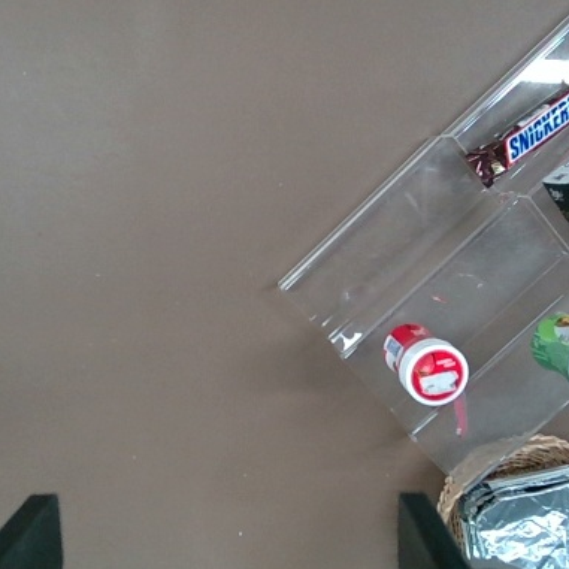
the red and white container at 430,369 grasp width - 4.4 cm.
